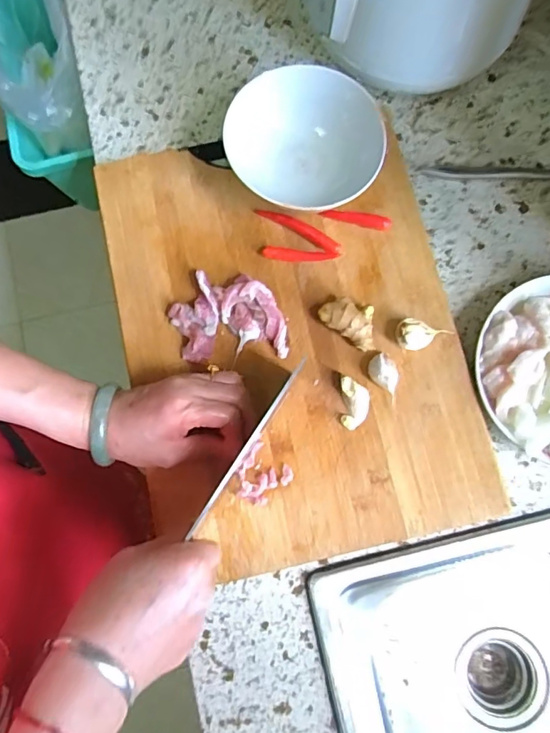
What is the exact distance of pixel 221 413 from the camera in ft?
1.253

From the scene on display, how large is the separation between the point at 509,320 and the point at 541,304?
0.124ft

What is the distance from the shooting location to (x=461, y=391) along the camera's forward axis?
0.432 m

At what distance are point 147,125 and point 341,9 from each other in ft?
0.705

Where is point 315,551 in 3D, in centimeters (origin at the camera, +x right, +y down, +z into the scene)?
(3.3, 15.1, 40.4)

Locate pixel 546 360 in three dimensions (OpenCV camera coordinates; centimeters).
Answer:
(23.2, -0.5, 42.4)

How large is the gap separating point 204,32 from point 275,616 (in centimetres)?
58.1

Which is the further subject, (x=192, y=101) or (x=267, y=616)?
(x=192, y=101)

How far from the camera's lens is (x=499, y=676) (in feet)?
2.100

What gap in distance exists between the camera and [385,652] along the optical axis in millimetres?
582

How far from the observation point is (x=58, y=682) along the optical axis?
0.251 m

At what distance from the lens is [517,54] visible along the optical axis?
1.703 ft

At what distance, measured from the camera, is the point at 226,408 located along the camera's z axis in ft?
1.259

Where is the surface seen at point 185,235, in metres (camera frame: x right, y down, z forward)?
(-0.084, -0.123, 0.466)

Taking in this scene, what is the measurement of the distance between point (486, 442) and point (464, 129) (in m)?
0.318

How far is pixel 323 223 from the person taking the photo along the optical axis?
17.98 inches

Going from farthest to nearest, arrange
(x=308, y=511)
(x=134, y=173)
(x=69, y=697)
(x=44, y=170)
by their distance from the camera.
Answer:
(x=44, y=170) → (x=134, y=173) → (x=308, y=511) → (x=69, y=697)

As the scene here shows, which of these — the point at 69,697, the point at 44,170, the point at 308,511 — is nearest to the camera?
the point at 69,697

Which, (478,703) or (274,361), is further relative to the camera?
(478,703)

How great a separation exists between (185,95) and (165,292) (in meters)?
0.216

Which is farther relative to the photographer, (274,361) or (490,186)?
(490,186)

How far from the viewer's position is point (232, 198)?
0.471m

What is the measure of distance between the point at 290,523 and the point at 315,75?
0.381 metres
